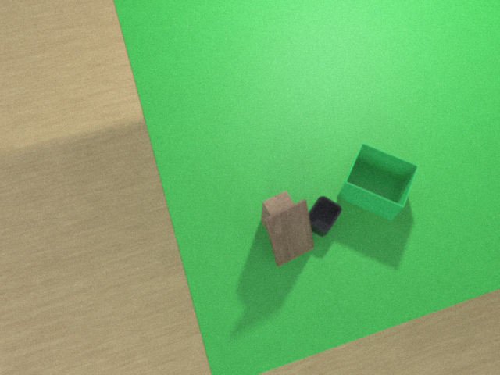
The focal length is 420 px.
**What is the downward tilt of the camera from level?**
66°

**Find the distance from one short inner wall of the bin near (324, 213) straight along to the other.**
6 cm

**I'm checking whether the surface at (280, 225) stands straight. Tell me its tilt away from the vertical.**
28°

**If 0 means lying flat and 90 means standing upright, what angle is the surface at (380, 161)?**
90°

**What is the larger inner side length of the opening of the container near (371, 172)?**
13 cm

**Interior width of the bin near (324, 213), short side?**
5 cm

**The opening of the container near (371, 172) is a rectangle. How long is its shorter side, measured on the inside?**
10 cm

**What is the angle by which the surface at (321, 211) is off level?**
0°

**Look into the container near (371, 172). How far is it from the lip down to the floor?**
8 cm

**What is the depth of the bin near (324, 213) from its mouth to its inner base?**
3 cm

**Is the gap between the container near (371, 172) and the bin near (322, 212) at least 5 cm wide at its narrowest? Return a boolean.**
False

